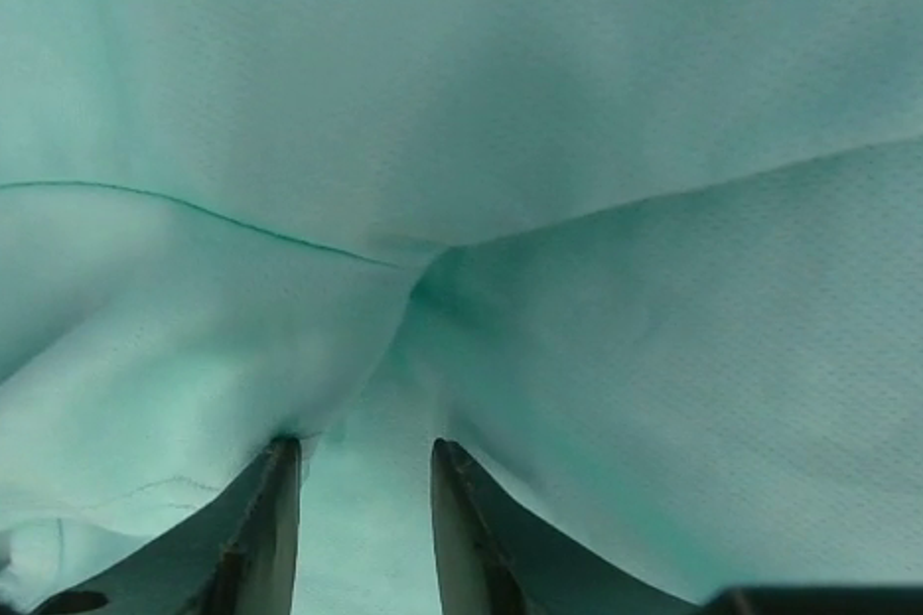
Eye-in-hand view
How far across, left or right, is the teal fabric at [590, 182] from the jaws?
Right 0.035 meters.
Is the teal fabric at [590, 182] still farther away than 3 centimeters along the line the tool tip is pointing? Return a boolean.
False
